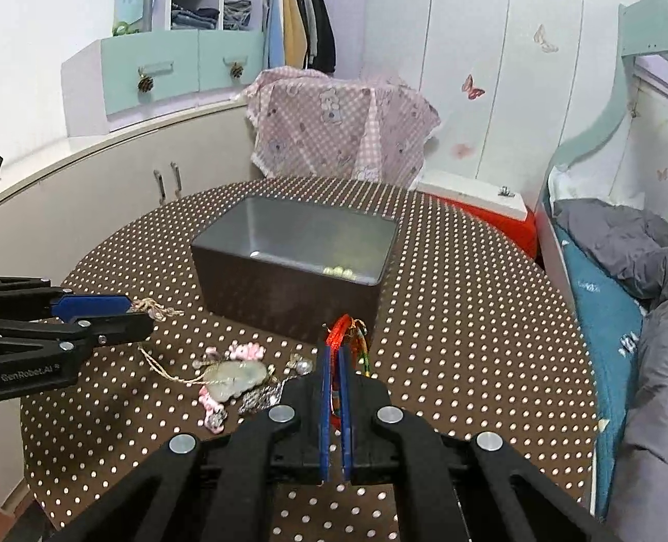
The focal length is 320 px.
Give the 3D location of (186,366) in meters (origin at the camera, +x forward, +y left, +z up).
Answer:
(0.207, 0.107, -0.069)

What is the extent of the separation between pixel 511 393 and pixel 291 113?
1116 mm

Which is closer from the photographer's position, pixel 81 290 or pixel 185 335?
pixel 185 335

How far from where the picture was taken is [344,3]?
1.221 meters

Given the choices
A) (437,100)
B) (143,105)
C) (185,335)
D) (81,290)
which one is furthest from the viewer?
(437,100)

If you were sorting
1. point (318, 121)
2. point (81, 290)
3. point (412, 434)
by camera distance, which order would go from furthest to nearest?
point (318, 121)
point (81, 290)
point (412, 434)

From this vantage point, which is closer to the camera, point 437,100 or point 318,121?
point 318,121

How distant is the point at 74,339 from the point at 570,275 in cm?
116.7

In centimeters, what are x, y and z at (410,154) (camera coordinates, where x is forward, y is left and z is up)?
(132.9, -34.0, 51.9)

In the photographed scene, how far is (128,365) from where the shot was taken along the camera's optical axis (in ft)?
0.650

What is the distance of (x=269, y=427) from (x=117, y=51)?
39.42 inches

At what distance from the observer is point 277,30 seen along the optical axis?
1.026 meters

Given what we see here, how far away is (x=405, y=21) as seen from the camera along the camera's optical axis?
48.53 inches

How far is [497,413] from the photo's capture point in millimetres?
185

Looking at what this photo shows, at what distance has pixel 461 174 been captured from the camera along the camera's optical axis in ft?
5.186

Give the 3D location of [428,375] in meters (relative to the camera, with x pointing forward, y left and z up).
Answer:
(0.213, -0.068, -0.075)

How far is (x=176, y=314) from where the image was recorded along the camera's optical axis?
0.809 ft

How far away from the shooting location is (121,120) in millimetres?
694

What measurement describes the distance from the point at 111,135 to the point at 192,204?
21.18 inches

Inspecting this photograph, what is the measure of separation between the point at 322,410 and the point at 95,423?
187 mm

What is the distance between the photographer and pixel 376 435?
0.073m

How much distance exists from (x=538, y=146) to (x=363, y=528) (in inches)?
68.86

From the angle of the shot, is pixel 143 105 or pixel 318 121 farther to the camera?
pixel 318 121
